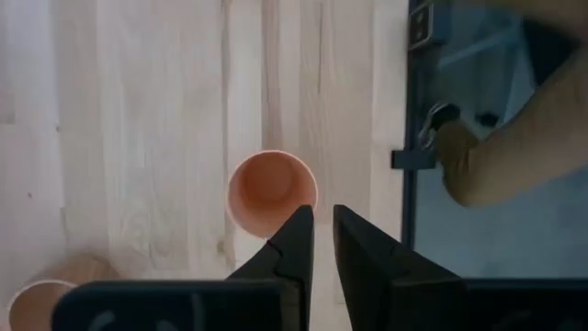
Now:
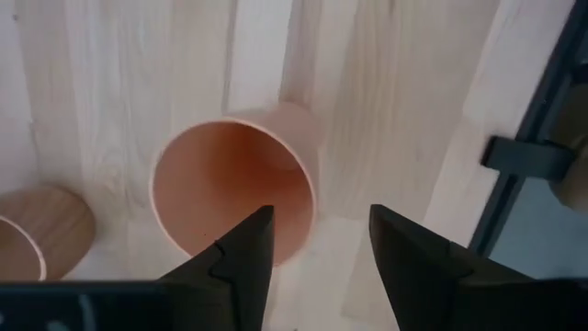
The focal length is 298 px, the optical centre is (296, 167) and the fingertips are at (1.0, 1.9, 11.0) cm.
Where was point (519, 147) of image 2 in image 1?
[408, 153]
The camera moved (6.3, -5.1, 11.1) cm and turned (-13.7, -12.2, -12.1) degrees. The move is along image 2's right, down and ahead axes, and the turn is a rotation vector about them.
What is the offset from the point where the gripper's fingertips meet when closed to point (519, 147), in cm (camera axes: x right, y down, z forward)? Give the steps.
Match in image 1: (408, 153)
Lens distortion: small
With the camera's turn undone = (408, 153) rotated by (13.7, 12.2, 12.1) degrees = (502, 109)
Parallax in y = 109 - 147 = -38 px
Pixels from centre = 109 - 167 = -58 px
Depth = (focal length * move down - pixels from centre * move ahead) / parallax = (298 * (-5.1) - (-58) * 11.1) / (-38) = (-1519.8 - (-643.8)) / (-38) = -876 / (-38) = 23.1 cm
Right of the camera ≈ 17.5 cm
Down from the camera ≈ -1.6 cm
Offset = (right, down, depth) - fingertips = (17.5, -1.6, 23.1) - (1.0, 1.9, 11.0) = (16.5, -3.5, 12.1) cm
Between the fingers? no
